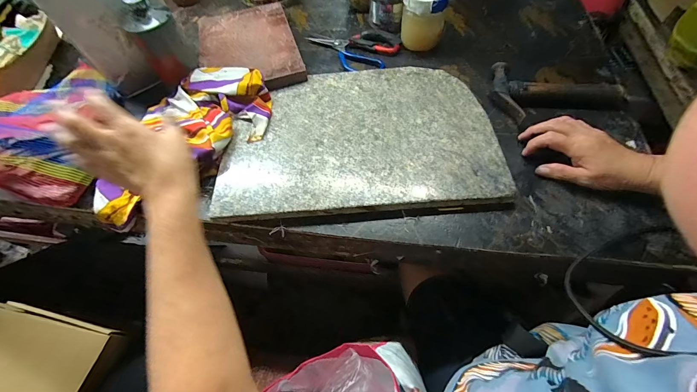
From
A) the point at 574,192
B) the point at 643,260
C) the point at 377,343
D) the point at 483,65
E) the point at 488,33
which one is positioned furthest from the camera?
the point at 488,33

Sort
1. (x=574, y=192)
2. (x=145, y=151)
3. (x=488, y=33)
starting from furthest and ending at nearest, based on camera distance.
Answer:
1. (x=488, y=33)
2. (x=574, y=192)
3. (x=145, y=151)

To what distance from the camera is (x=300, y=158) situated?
432 mm

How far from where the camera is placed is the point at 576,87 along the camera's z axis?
1.511 feet

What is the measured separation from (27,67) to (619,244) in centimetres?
99.8

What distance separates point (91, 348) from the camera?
0.485 m

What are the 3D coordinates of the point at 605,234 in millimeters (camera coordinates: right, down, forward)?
(313, 47, 362)

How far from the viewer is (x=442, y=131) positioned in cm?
44.1

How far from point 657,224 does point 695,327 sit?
22.2 centimetres

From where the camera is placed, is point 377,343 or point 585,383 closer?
point 585,383

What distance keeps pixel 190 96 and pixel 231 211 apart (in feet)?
0.746

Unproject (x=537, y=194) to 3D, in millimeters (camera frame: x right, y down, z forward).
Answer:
(254, -2, 398)

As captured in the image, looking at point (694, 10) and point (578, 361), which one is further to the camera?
point (694, 10)

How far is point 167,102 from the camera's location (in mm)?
496

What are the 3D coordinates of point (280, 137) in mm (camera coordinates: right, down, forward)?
(-105, -90, 457)

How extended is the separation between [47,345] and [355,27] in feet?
2.572

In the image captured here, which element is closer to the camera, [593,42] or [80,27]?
[80,27]

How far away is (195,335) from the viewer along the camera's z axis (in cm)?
25.0

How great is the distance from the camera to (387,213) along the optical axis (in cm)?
39.6

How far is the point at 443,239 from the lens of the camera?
0.376 metres

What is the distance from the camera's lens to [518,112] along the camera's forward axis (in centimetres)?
45.2

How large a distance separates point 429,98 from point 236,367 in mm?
439

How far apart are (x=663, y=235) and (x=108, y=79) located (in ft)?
2.812
